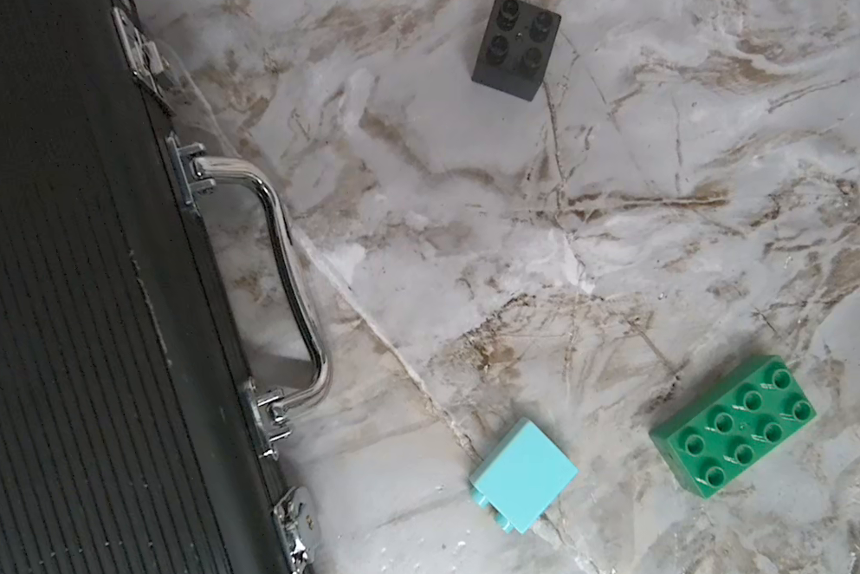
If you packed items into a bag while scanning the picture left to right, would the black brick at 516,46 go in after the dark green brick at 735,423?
no
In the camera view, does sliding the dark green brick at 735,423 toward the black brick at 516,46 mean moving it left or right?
left
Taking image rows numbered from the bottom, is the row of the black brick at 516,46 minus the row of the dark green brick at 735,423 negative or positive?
positive
